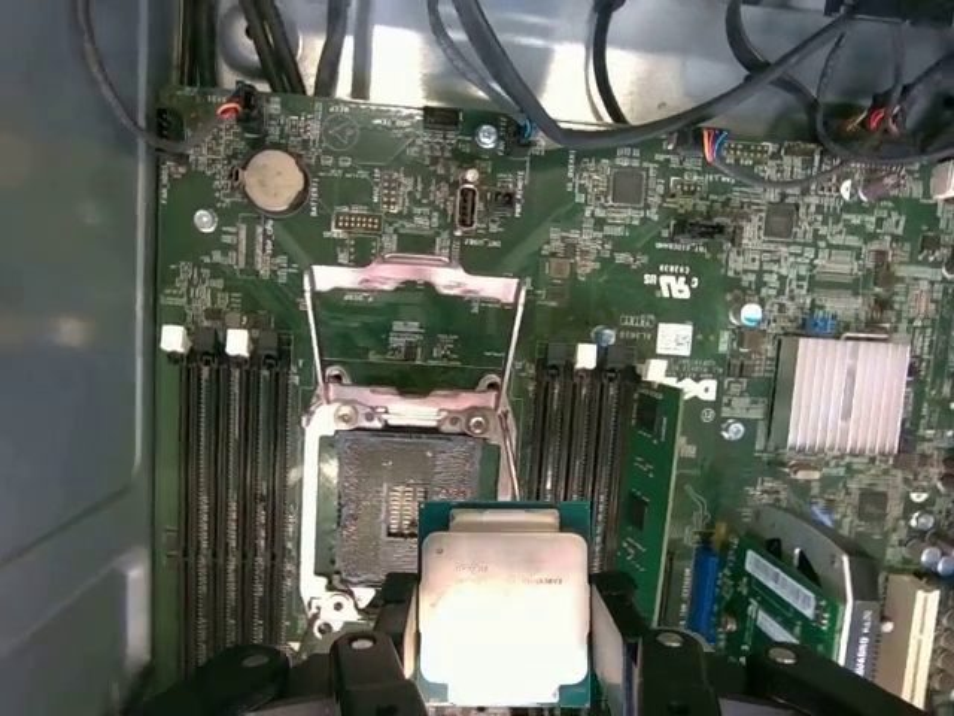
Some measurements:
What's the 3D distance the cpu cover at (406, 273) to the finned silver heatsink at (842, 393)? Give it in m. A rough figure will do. 0.16
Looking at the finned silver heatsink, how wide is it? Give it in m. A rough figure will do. 0.05
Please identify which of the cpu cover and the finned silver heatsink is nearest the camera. cpu cover
